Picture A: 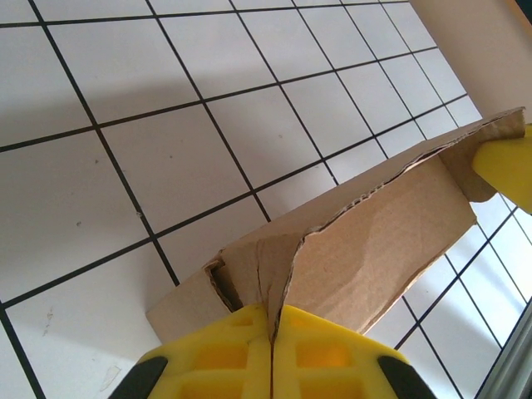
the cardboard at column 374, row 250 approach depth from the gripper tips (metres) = 0.06
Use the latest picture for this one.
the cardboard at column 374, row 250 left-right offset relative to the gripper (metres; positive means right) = 0.05
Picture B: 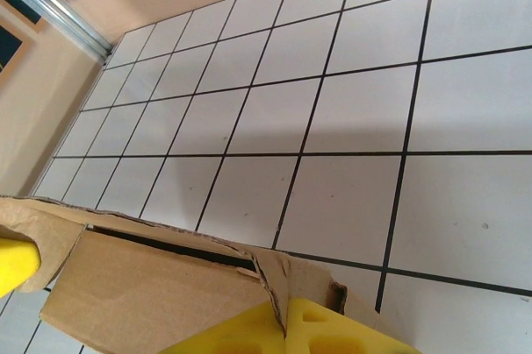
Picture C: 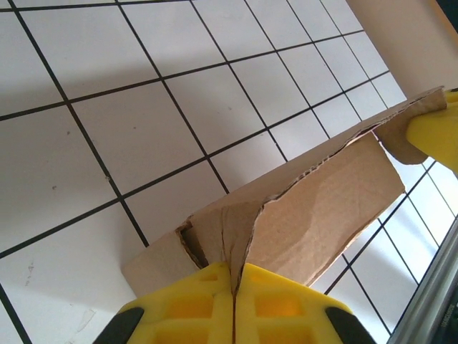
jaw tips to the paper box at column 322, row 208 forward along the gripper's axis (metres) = 0.05
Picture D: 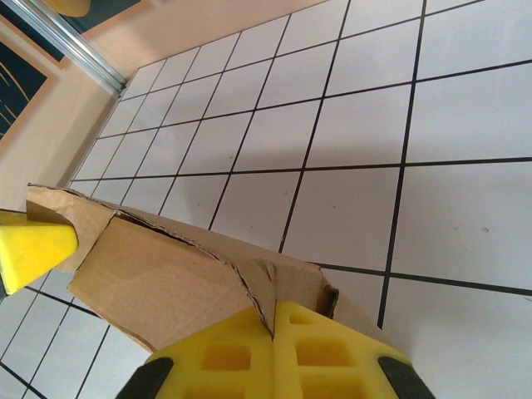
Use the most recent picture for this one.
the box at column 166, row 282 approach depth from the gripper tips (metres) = 0.05
